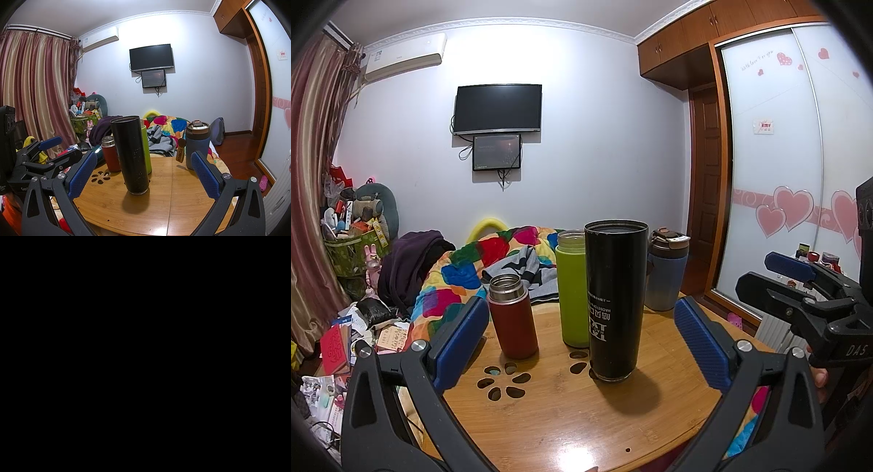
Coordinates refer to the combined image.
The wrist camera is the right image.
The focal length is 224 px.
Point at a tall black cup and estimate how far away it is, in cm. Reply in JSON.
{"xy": [616, 302], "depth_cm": 20.7}
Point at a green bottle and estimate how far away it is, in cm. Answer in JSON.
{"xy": [571, 287], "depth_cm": 29.8}
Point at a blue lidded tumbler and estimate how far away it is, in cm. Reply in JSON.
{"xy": [667, 269], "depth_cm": 37.7}
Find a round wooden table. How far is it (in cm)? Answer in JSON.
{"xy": [582, 417], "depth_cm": 19.4}
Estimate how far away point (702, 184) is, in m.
2.257
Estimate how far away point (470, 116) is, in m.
1.461
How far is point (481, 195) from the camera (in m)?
1.728
